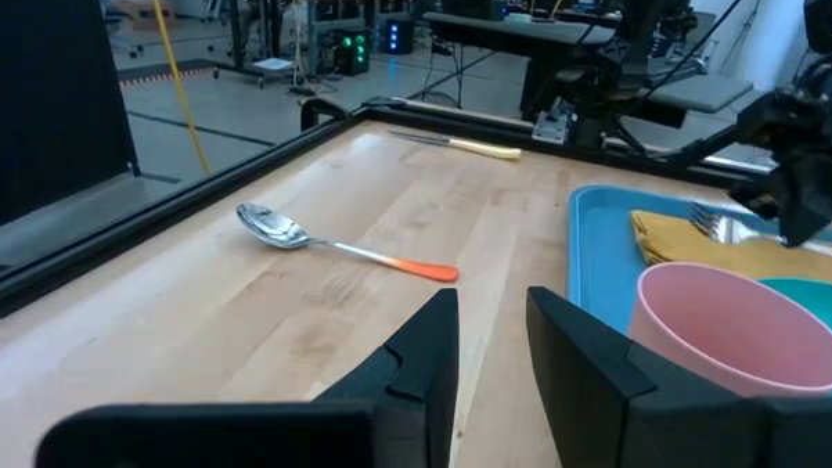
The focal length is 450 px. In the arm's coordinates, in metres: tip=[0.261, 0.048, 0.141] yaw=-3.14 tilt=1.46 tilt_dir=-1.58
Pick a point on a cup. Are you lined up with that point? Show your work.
Cup: at (741, 331)
Where the gripper would land if lowered straight down: below the picture
Error right in the picture ≈ 0.140 m
Error up in the picture ≈ 0.081 m
Picture right, in the arm's axes = (cos(yaw), sin(yaw)) = (cos(-3.14), sin(-3.14)) = (-1.000, -0.002)
Picture up, in the arm's axes = (-sin(yaw), cos(yaw)) = (0.002, -1.000)
Move = error right × picture right + error up × picture up = 0.140 × (-1.000, -0.002) + 0.081 × (0.002, -1.000) = (-0.140, -0.081) m
New position = tip + move = (0.261, 0.048) + (-0.140, -0.081) = (0.121, -0.033) m
Length of the move = √((-0.140)² + (-0.081)²) = 0.162 m
Lined up (within 0.02 m)? 0.162 ≥ 0.02, so no
